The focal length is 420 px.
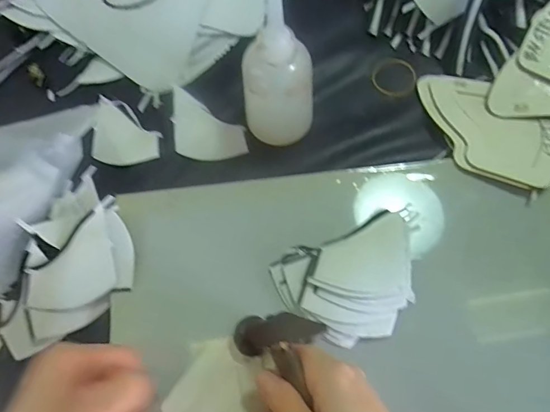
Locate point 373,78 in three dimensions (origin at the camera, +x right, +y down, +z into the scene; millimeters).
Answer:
(103, -135, 438)

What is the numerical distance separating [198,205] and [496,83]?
0.31 meters

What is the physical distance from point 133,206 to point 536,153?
1.189 feet

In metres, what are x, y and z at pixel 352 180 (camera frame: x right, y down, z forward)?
(0.071, -0.023, 0.380)

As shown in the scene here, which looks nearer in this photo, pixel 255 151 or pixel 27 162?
pixel 27 162

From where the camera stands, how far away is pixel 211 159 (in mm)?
412

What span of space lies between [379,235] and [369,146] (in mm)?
106

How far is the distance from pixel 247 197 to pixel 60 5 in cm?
29.5

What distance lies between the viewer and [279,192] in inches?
15.40

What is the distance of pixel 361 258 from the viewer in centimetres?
33.7

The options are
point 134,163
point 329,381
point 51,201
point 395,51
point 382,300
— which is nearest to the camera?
point 329,381

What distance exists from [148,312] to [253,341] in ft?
0.35

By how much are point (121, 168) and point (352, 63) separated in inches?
10.34

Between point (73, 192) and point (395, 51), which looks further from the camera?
point (395, 51)

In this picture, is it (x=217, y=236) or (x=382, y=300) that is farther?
(x=217, y=236)

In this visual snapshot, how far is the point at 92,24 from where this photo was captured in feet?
1.44

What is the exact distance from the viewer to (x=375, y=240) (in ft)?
1.13

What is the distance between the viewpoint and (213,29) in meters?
0.44

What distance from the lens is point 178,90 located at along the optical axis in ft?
1.37

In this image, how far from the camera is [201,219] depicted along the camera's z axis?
1.252 ft

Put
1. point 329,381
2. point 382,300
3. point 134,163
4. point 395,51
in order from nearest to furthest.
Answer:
1. point 329,381
2. point 382,300
3. point 134,163
4. point 395,51

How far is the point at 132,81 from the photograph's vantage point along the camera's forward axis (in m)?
0.44

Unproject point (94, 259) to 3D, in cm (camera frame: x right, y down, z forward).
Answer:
(-15.0, 4.4, 34.5)
